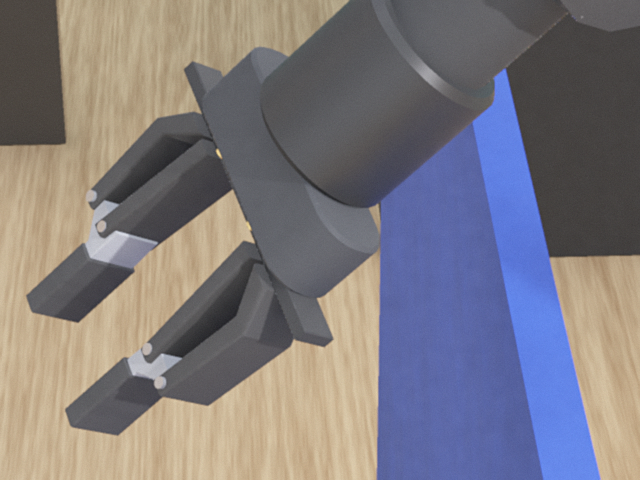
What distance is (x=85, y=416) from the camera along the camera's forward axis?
86.1cm

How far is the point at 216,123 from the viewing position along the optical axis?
2.749ft

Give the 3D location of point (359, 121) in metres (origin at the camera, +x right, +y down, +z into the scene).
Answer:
(0.014, -0.041, 0.784)

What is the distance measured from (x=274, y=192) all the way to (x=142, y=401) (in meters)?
0.109

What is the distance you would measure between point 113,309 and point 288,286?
1.894 m

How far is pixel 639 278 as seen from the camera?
2.742 metres

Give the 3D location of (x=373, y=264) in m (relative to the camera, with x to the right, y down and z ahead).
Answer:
(0.065, 0.030, 2.768)

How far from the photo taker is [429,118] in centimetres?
78.2

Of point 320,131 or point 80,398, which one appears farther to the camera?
point 80,398

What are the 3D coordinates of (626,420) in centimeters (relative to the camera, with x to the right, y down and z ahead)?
(33.7, 19.8, 250.2)

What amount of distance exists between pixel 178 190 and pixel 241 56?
7.810 ft

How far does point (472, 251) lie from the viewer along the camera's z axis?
1027 millimetres

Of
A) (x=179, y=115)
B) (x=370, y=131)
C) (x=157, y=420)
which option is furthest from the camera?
(x=157, y=420)

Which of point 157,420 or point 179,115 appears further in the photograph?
point 157,420

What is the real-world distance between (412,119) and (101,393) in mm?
168

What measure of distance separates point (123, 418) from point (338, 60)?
0.580 ft

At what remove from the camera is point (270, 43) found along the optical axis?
325.9cm

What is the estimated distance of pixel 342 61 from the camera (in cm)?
78.3

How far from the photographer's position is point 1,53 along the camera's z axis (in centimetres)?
293.4

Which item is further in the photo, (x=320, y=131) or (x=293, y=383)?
(x=293, y=383)

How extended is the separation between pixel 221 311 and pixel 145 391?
0.050 meters

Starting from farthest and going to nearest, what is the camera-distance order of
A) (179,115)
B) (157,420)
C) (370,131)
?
(157,420) → (179,115) → (370,131)

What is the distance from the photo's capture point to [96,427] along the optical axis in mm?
870
